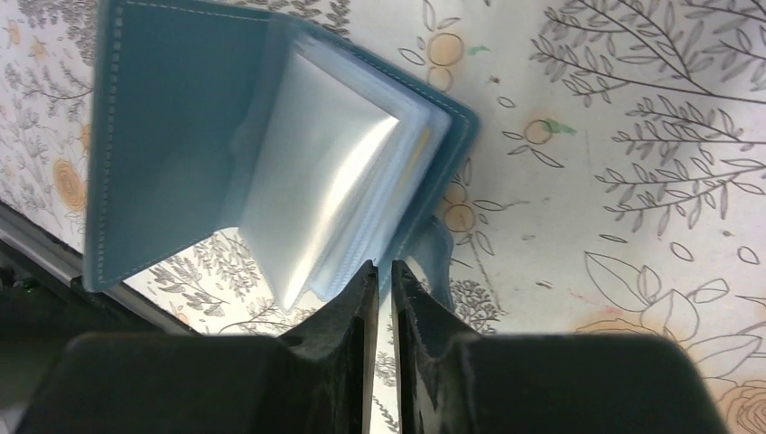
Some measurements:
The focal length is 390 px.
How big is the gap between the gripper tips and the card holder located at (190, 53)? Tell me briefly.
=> 99 mm.
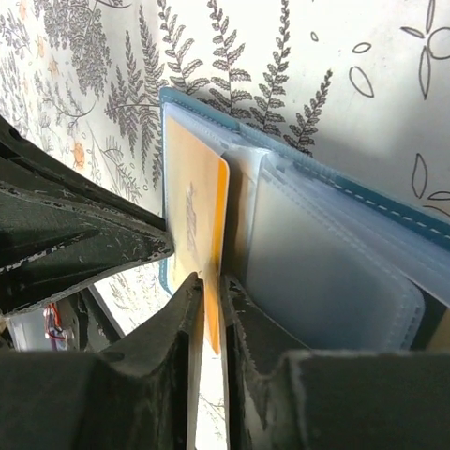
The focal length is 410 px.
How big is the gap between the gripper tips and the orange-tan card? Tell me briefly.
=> 41 mm.
